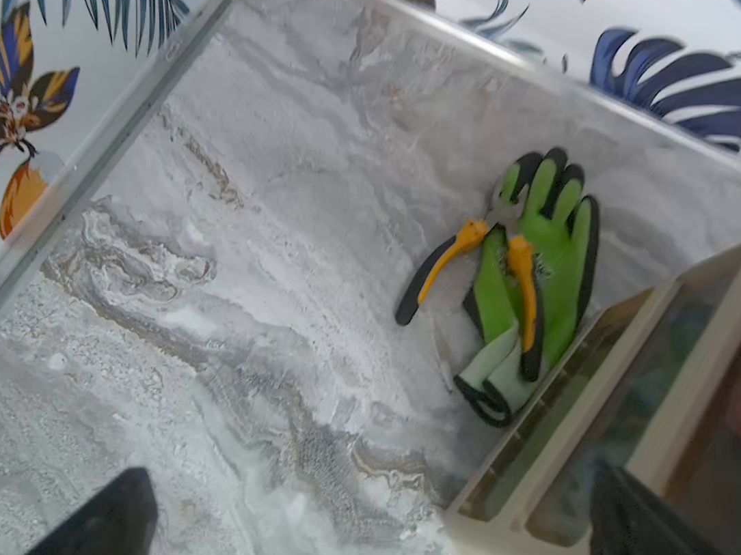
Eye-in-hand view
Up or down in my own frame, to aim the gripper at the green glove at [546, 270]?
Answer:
Down.
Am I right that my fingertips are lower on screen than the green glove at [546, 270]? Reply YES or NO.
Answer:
YES.
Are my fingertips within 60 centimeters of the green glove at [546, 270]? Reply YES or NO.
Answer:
YES.
